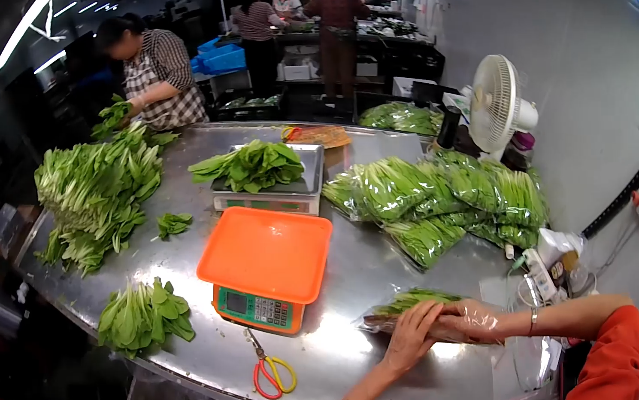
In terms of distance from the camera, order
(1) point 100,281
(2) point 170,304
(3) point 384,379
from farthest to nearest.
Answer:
(1) point 100,281
(2) point 170,304
(3) point 384,379

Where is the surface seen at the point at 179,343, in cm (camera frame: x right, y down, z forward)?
(-36.9, 37.9, 55.5)

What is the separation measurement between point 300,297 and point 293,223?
7.60 inches

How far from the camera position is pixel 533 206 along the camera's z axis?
0.656 meters

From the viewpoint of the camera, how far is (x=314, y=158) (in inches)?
34.25

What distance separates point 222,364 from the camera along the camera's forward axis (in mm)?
528

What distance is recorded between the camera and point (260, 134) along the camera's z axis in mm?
1177

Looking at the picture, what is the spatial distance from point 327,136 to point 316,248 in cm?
62.9

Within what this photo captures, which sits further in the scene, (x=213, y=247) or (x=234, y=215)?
(x=234, y=215)

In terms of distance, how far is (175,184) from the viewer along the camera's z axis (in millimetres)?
993

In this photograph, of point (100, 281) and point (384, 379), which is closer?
point (384, 379)

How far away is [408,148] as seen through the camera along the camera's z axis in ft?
3.500

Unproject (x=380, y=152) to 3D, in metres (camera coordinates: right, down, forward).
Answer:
(0.254, -0.198, 1.078)

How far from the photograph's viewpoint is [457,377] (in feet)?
1.549

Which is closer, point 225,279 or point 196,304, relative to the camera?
point 225,279

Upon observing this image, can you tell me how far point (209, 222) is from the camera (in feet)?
2.739

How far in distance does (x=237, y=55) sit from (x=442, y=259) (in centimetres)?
285.5

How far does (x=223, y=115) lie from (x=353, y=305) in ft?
6.615

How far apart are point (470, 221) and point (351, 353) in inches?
21.10

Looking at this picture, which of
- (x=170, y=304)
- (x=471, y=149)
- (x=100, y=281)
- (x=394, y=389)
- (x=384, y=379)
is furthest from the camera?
(x=471, y=149)

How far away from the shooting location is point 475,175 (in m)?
0.696

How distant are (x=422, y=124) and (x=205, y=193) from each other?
3.416 ft

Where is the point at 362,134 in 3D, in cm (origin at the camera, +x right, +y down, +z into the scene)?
(19.2, -28.9, 113.8)
